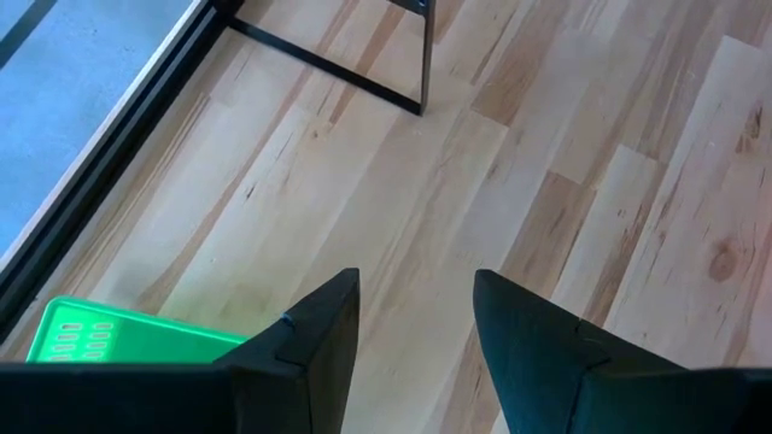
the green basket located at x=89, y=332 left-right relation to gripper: left
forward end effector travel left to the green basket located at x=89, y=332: 14.0cm
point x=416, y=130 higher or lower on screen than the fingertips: higher
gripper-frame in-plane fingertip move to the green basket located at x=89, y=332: left: 22.8cm / down: 11.7cm
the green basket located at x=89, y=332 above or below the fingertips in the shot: below
